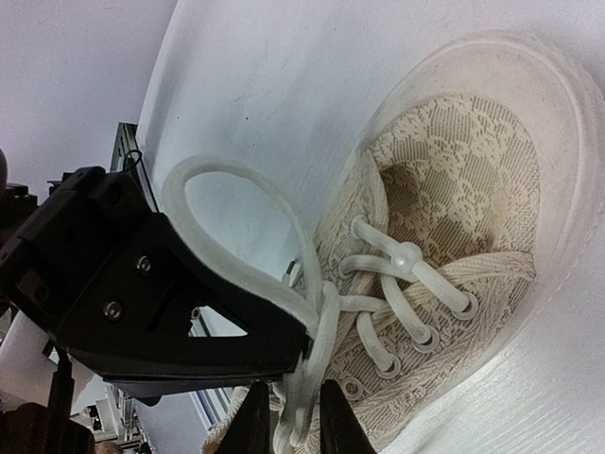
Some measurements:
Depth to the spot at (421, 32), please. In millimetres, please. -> 138 mm.
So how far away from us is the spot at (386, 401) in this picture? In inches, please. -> 3.8 in.
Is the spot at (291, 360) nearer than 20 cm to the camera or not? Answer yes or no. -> Yes.
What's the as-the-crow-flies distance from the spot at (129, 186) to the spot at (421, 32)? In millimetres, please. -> 156 mm.
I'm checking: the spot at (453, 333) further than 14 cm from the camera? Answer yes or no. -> No.
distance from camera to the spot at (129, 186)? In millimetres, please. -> 118 mm.
